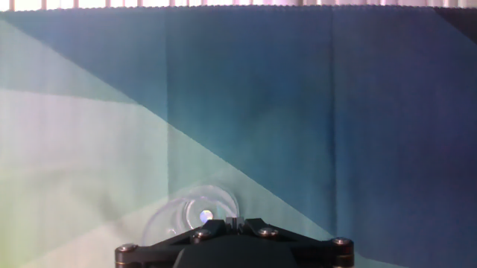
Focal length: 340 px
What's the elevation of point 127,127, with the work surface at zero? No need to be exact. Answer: About 0 millimetres
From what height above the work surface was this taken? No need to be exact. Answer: About 414 millimetres
